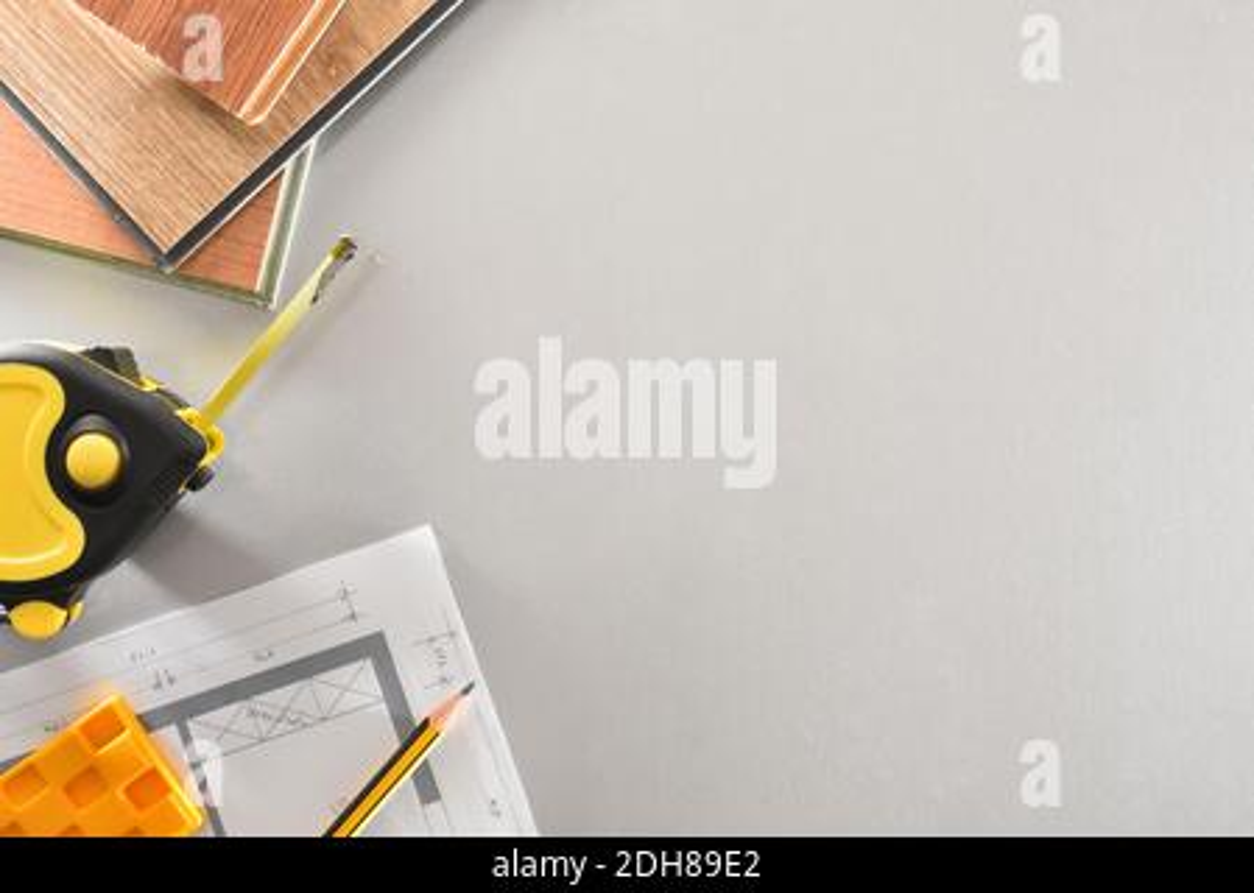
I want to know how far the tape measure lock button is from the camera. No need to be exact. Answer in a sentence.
I'd estimate 19 in.

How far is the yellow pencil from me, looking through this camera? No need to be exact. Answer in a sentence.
The camera is 21 in from the yellow pencil.

